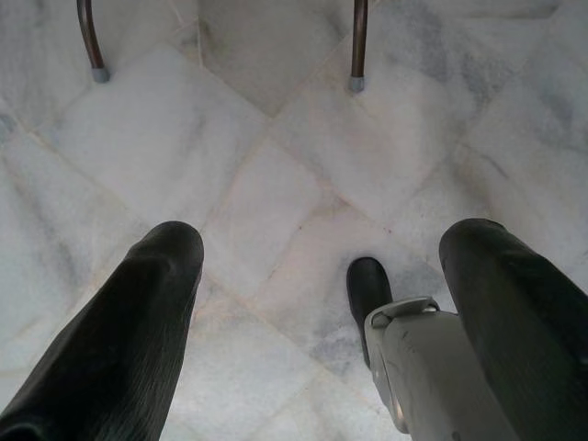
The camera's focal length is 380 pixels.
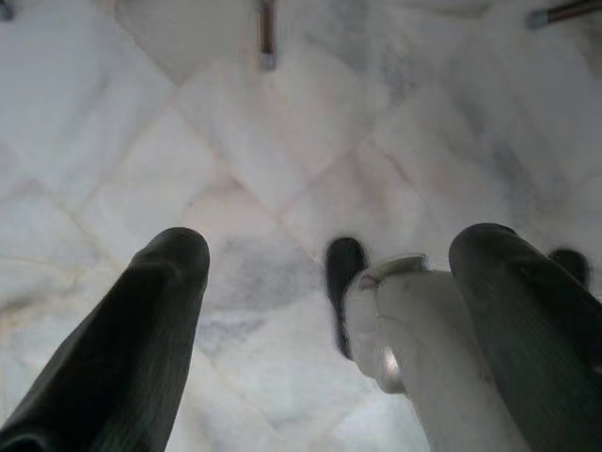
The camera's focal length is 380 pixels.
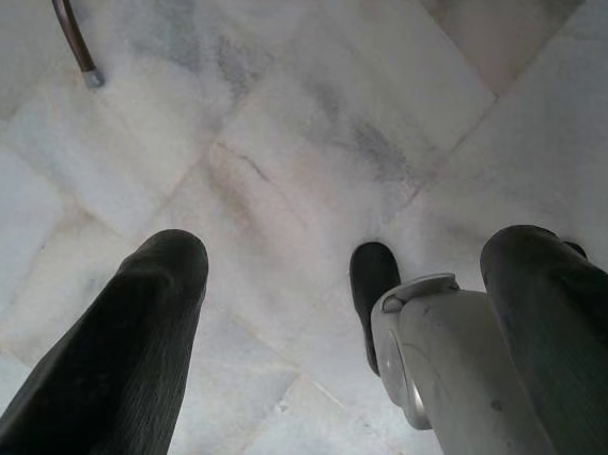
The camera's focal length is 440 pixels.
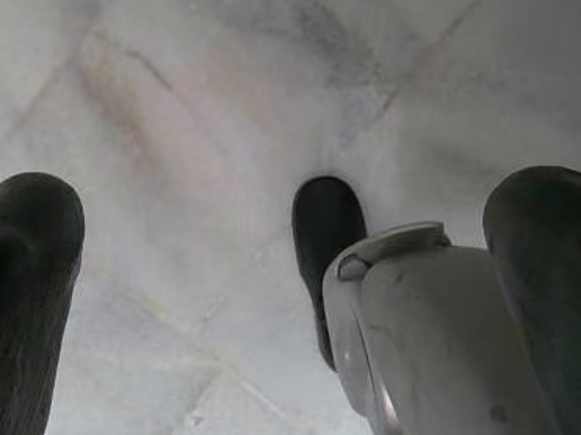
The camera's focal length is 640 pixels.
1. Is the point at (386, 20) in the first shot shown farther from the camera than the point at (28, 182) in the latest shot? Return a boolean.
true
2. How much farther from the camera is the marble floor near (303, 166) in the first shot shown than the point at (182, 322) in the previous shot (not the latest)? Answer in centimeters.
55.1 centimetres
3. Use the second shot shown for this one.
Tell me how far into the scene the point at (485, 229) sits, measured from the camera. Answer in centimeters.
around 9.7 centimetres
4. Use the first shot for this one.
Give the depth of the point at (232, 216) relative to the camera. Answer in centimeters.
around 63.4 centimetres
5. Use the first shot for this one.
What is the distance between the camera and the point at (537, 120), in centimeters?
around 61.8 centimetres
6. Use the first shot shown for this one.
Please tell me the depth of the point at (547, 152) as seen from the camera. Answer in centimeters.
around 61.3 centimetres
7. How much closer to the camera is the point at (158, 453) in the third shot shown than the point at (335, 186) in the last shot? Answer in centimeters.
53.1 centimetres
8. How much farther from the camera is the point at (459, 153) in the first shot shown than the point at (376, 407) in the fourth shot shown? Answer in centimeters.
35.5 centimetres
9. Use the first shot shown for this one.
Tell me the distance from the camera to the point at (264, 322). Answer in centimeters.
around 62.2 centimetres
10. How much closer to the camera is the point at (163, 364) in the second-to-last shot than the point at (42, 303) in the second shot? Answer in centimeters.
55.9 centimetres
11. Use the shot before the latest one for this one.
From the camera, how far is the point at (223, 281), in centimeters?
around 62.2 centimetres
